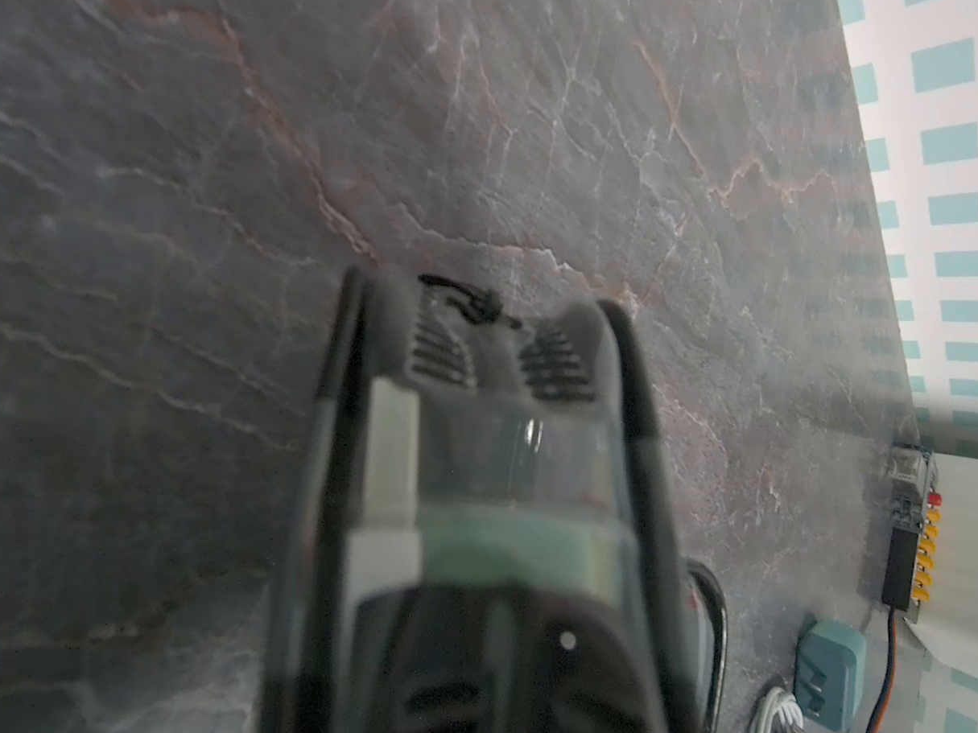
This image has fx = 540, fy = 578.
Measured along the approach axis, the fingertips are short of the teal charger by 0.135 m.
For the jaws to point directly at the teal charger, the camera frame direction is down.
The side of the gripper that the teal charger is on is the right.
